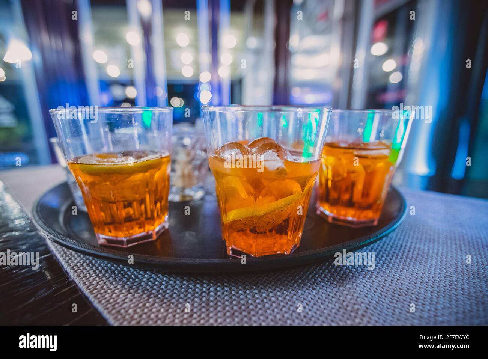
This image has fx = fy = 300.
The glass of iced drink near (x=263, y=172) less wide than 60 mm? Return JSON.
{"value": false}
How long is the drinking glass rim near (x=264, y=108)? Measure in mm. Return JSON.
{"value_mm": 91}
how far apart the ice cube near (x=273, y=149) and the drinking glass rim near (x=264, y=108)
Measure in mm. Return JSON.
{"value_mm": 29}
Depth to the ice cube near (x=273, y=149), please. Measure in mm. Return JSON.
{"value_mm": 212}
Need depth of the glass of iced drink near (x=263, y=172) from the camera. Measure in mm. Return JSON.
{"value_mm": 209}
Determine the length of the lemon slice near (x=119, y=167). Measure in mm. Return JSON.
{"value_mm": 69}
